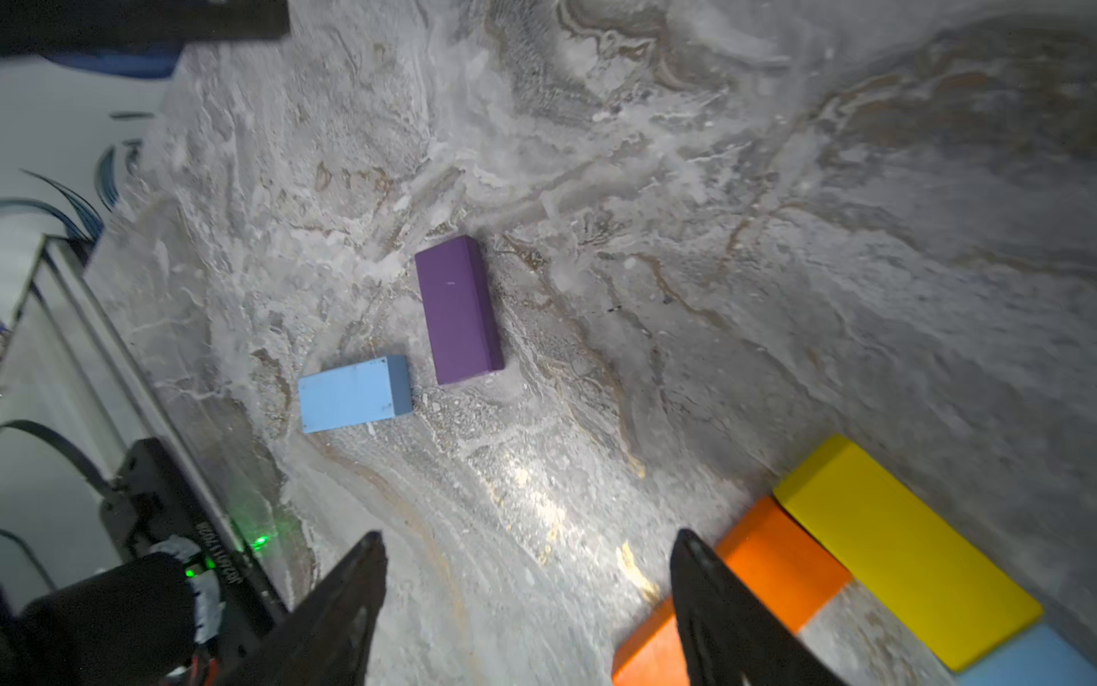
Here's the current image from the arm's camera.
[INFO] foreground pick, the long orange block at (790, 573) vs the blue block at (356, 394): long orange block
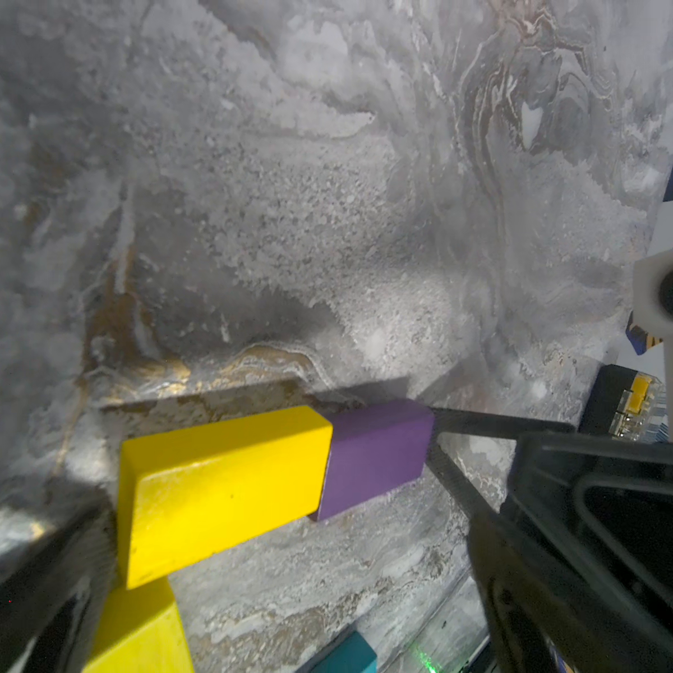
[INFO] foreground pick, the small purple block at (382, 436) vs the long yellow block at (214, 482): long yellow block
